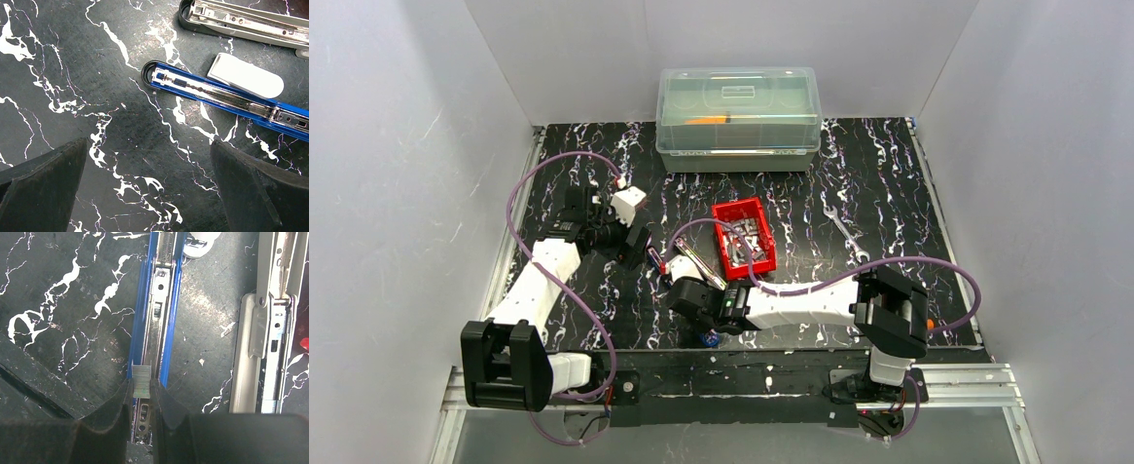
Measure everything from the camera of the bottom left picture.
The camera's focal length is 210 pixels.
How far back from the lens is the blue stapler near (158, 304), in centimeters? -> 14.8 cm
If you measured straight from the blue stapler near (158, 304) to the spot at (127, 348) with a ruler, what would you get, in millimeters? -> 52 mm
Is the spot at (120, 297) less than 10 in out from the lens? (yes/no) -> yes
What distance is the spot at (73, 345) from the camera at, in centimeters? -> 17.8 cm
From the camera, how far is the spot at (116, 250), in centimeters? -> 16.4 cm
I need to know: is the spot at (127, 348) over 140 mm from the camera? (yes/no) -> yes
